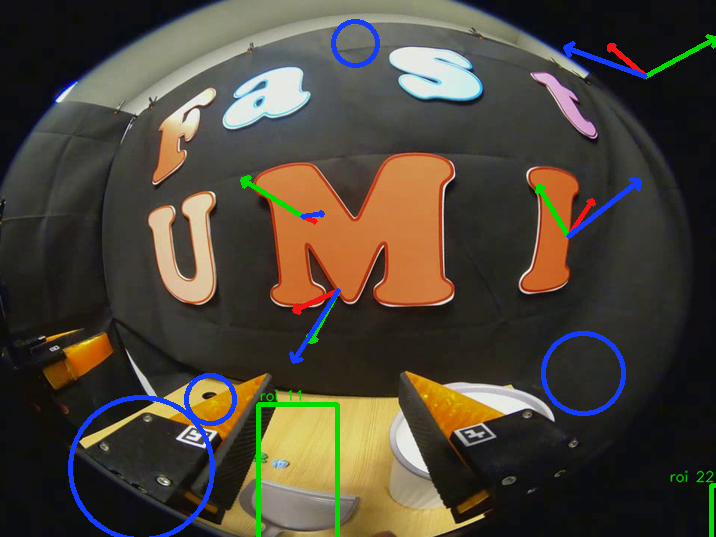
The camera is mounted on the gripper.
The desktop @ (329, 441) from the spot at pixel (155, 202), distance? 79.7 centimetres.
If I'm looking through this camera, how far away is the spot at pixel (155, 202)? 42.7 centimetres.
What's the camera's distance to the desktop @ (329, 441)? 40.8 centimetres.
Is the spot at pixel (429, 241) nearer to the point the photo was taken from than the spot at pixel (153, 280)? Yes.
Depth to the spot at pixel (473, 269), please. 37.6 centimetres.
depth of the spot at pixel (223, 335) 47.7 centimetres.
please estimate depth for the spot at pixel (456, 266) 37.7 centimetres.
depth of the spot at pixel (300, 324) 43.6 centimetres.
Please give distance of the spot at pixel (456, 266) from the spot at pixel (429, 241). 6.8 centimetres.
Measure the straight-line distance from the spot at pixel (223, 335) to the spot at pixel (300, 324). 21.6 centimetres.
